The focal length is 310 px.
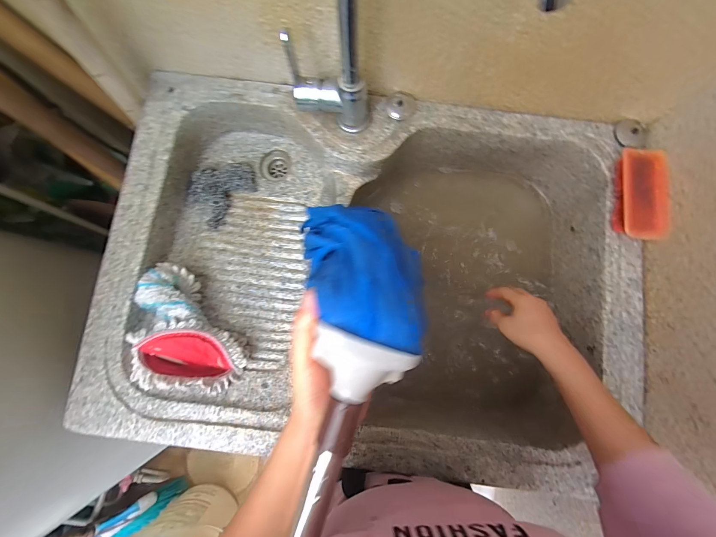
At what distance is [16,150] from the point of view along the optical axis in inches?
26.27

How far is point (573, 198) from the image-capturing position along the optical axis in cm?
53.6

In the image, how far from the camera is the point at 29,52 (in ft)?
1.48

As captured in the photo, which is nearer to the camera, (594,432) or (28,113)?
(594,432)

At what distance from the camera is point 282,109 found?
483mm

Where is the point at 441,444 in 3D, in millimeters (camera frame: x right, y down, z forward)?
(111, 235, 408)

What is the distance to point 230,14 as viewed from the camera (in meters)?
0.38

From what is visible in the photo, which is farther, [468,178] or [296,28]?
[468,178]

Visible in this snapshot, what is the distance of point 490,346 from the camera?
1.819 feet

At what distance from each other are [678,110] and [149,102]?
0.76 metres

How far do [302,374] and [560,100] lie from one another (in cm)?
51.1

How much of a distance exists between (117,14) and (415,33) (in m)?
0.39

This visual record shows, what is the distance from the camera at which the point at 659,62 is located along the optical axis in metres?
0.37

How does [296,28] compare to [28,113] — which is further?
[28,113]

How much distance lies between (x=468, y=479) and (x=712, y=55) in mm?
582

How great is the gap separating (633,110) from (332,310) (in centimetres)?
53.2

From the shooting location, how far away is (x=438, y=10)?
33.7 centimetres

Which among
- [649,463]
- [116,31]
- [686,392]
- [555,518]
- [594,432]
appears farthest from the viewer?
[555,518]

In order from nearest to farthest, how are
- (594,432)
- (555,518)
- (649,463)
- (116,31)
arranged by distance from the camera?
(649,463)
(594,432)
(116,31)
(555,518)

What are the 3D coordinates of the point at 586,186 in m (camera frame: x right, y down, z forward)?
(0.373, -0.134, 0.500)

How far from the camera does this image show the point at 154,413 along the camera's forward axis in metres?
0.41

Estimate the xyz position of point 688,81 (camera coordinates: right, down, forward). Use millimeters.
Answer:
(416, -235, 386)

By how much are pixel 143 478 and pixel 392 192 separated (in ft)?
3.91
